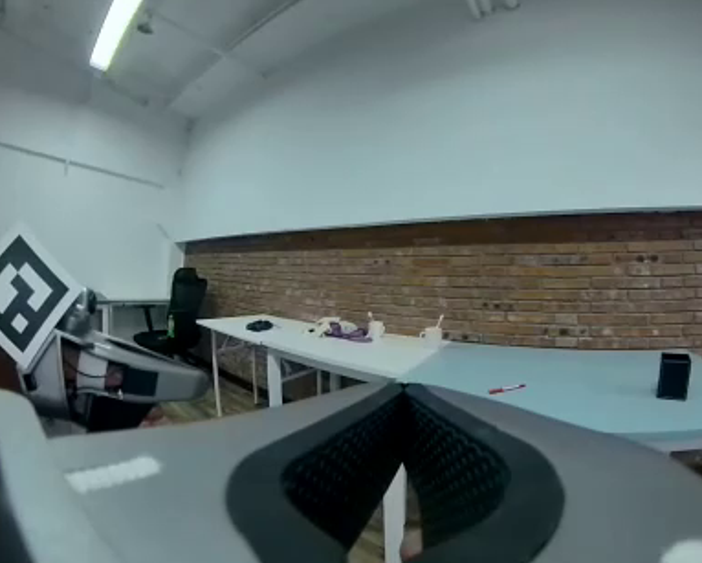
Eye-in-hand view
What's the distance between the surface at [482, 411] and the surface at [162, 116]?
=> 4.30 m or so.
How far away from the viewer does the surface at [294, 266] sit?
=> It's roughly 2.14 m from the lens.
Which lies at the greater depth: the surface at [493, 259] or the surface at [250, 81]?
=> Farther: the surface at [250, 81]
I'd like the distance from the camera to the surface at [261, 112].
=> 2.29 m, roughly.
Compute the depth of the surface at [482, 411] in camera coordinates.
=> The surface at [482, 411] sits about 0.08 m away.
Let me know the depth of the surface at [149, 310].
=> About 2.82 m from the camera.
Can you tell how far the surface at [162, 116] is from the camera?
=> The camera is 2.93 m from the surface at [162, 116].
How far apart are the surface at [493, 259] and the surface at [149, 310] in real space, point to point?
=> Somewhere around 3.34 m.
